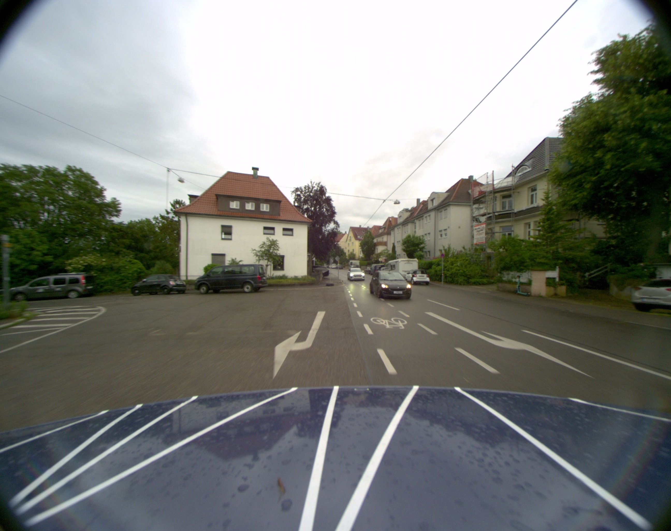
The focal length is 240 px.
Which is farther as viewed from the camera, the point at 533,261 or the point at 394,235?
the point at 394,235

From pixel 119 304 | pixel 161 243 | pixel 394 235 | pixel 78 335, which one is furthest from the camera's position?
pixel 394 235

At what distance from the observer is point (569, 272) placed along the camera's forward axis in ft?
56.0

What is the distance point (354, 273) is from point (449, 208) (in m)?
16.1

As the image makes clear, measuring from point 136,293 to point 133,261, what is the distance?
584 centimetres

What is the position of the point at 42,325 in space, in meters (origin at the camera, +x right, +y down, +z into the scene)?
(-10.01, 1.95, 8.00)

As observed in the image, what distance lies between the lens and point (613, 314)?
31.6 feet

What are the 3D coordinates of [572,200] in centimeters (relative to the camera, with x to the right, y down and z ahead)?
(1599, -461, 1600)

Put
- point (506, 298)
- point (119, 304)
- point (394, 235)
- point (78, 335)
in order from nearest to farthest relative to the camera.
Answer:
point (78, 335) → point (119, 304) → point (506, 298) → point (394, 235)

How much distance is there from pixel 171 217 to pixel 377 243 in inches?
1925

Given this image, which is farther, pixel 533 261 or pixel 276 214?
pixel 276 214

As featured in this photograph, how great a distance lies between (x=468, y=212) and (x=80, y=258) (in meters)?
41.5

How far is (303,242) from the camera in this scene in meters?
25.7

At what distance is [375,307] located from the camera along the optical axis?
393 inches

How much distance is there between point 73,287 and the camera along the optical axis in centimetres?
1710

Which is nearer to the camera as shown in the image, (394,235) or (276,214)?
(276,214)

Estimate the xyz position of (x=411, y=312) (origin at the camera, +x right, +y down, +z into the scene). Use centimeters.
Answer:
(286, 166, 899)

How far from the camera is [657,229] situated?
1359cm

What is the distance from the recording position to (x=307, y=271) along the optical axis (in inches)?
1022

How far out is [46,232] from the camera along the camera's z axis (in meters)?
18.7

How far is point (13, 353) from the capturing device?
5.34 metres

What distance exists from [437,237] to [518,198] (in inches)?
504

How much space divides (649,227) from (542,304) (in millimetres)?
8937
